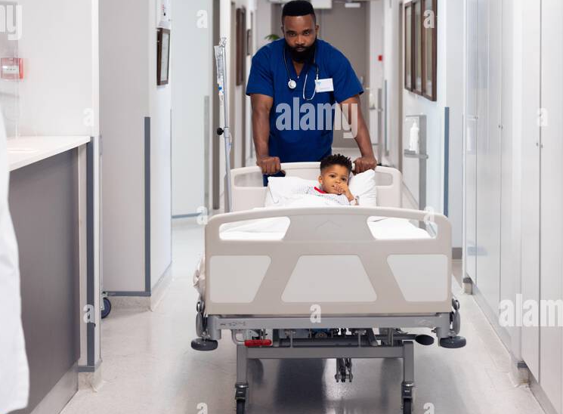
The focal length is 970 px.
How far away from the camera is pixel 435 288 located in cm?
355

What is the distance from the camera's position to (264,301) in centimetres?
356

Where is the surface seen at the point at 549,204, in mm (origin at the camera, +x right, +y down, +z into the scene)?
(1165, -11, 4161)

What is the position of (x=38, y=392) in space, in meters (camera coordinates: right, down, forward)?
(-1.00, 0.76, 4.06)

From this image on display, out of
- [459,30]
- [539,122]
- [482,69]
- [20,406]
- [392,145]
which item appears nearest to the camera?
[20,406]

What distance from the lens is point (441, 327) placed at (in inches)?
143

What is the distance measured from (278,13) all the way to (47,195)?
15.4 meters

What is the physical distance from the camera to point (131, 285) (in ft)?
20.9

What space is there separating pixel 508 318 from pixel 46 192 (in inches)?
99.7

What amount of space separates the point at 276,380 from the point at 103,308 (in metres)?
1.70

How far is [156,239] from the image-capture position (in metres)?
6.53

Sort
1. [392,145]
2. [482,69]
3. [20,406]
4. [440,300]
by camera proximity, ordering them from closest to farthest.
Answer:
[20,406]
[440,300]
[482,69]
[392,145]

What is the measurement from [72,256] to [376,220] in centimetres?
143

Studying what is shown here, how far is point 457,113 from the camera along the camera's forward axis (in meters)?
7.47

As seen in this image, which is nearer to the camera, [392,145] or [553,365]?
[553,365]

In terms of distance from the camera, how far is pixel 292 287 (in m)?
3.55

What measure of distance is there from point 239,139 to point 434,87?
481 cm

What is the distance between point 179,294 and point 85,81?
243 cm

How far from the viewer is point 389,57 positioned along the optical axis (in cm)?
1439

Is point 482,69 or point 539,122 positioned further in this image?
point 482,69

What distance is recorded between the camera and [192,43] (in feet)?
30.2

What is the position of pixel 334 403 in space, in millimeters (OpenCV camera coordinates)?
(244, 901, 4480)

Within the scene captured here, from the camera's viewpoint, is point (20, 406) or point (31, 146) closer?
point (20, 406)
